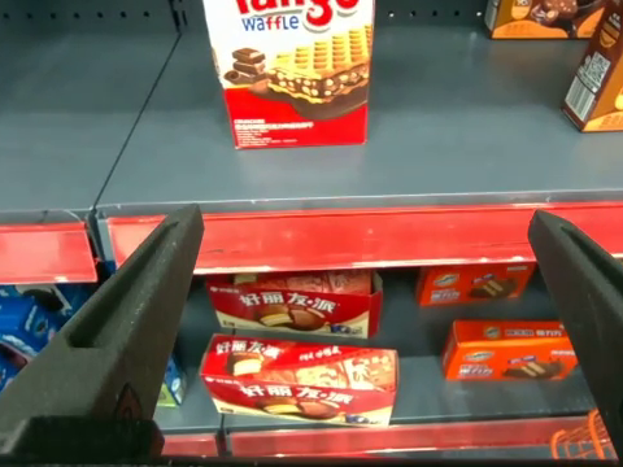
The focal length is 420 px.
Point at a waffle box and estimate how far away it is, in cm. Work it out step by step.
Pixel: (303, 382)
Opposite edges: (201, 371), (396, 390)
Apparent size = sqrt((396 - 201)**2 + (390 - 371)**2) = 196 px
True size ~ 22.5 cm
Distance from the camera = focal length * true size / apparent size = 420 * 22.5 / 196 = 48.2 cm
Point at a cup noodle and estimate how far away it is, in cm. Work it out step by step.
Pixel: (291, 44)
Opposite edges: (218, 73), (369, 73)
Apparent size = 369 - 218 = 151 px
True size ~ 9.1 cm
Distance from the camera = focal length * true size / apparent size = 420 * 9.1 / 151 = 25.3 cm
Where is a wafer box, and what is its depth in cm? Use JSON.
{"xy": [495, 349], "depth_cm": 54.5}
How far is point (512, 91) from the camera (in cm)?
36.1
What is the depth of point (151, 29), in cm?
42.4
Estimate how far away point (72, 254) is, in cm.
25.2
